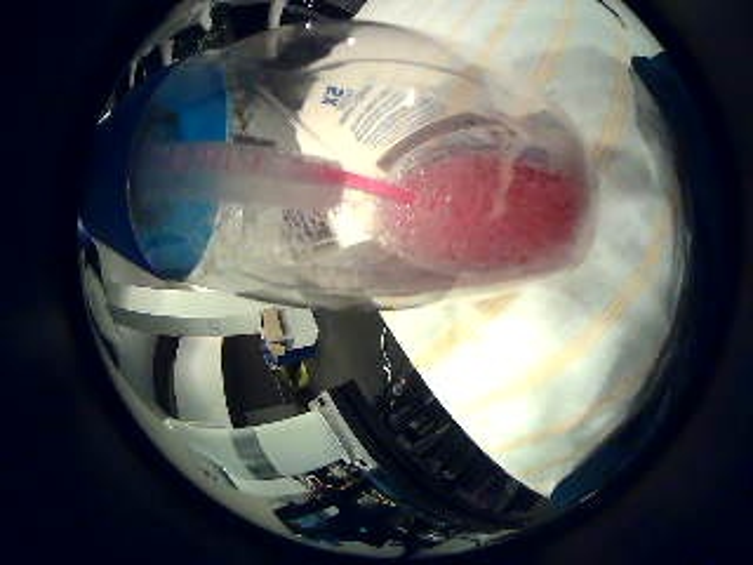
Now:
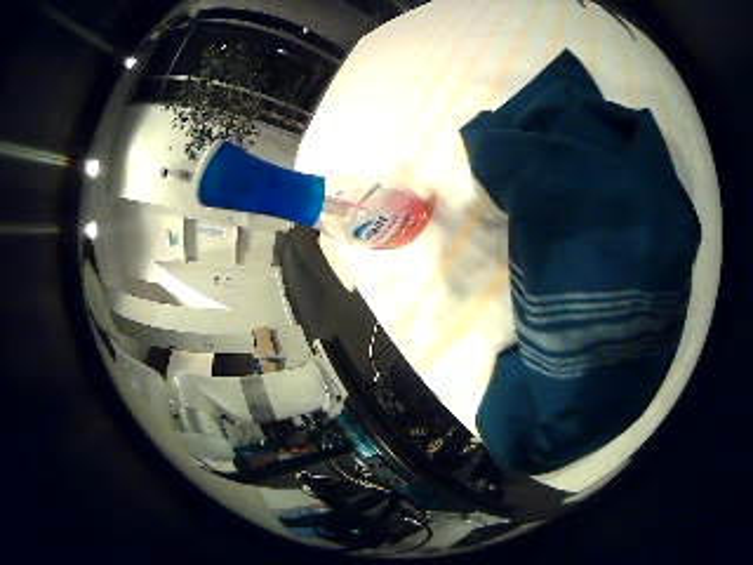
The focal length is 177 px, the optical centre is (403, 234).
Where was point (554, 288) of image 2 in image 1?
moved
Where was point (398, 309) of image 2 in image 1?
[473, 381]
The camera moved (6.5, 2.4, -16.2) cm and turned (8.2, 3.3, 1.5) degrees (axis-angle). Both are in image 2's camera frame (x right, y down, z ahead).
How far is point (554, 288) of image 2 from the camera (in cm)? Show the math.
In image 1: it moved, so can't triangulate
Depth ≈ 9.5 cm
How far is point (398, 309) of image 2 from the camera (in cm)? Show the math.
In image 1: (473, 381)
Lens distortion: too large to triangulate
Depth ≈ 26.5 cm
